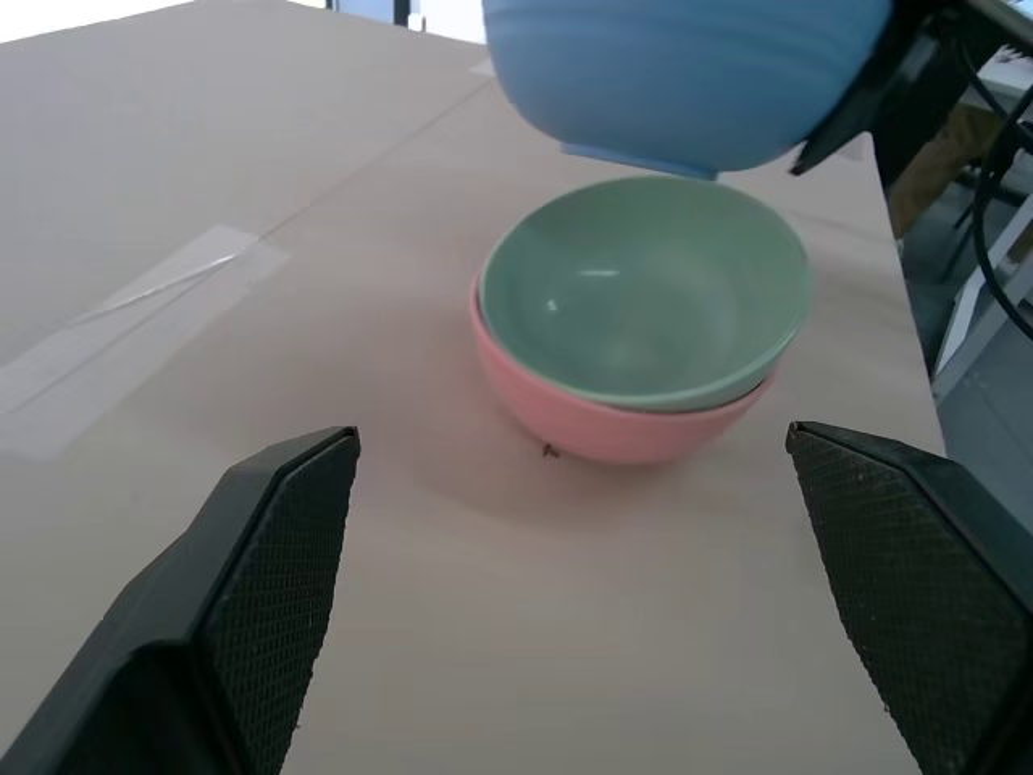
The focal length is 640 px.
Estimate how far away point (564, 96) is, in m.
0.214
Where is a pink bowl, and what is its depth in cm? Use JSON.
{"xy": [607, 423], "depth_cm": 22.0}
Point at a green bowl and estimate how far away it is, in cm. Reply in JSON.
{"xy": [646, 293], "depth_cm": 29.9}
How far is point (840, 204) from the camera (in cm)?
50.8
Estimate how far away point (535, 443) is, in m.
0.281
